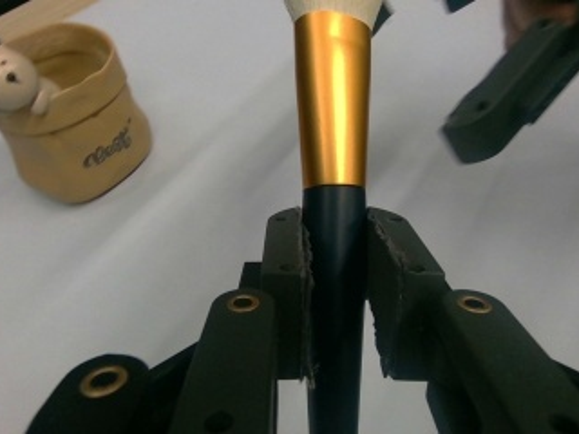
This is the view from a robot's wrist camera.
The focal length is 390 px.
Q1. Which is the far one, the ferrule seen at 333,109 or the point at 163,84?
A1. point at 163,84

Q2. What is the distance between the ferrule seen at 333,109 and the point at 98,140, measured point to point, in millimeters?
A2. 191

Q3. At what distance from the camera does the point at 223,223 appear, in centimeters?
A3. 25.5

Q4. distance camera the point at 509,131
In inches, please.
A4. 4.5

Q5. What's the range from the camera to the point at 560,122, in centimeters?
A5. 31.1

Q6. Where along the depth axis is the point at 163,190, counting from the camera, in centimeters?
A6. 26.9

